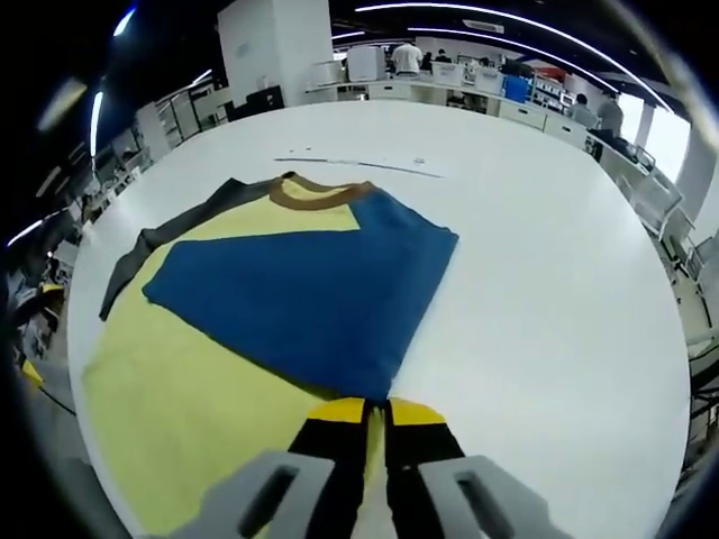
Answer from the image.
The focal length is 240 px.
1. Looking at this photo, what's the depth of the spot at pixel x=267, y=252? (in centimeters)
It's roughly 18.6 centimeters from the lens.
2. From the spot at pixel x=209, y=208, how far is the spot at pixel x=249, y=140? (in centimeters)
Approximately 39.8 centimeters.
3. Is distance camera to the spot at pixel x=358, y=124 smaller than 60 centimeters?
yes
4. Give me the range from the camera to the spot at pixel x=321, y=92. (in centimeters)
Roughly 197.5 centimeters.
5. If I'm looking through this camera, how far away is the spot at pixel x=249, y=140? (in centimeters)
Roughly 49.7 centimeters.
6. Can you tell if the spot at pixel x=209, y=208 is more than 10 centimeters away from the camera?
yes
